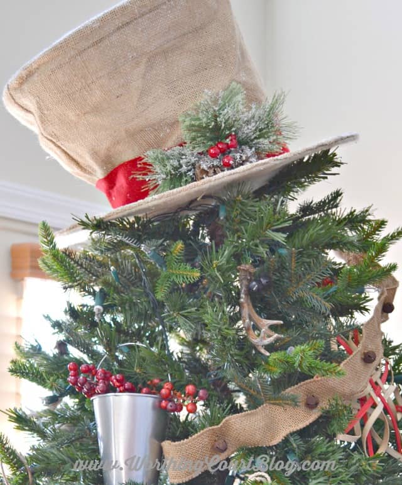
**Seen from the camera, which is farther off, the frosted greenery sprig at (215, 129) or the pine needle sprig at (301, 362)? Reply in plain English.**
Of the frosted greenery sprig at (215, 129) and the pine needle sprig at (301, 362), the one with the larger depth is the frosted greenery sprig.

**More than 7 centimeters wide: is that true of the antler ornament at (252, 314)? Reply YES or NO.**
NO

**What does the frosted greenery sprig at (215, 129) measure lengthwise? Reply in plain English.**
Based on the photo, the length of the frosted greenery sprig at (215, 129) is estimated at 25 centimeters.

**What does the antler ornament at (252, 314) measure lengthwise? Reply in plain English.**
The overall length of the antler ornament at (252, 314) works out to 13 centimeters.

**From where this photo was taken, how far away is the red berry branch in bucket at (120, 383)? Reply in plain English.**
From where the picture was taken, the red berry branch in bucket at (120, 383) is about 136 centimeters away.

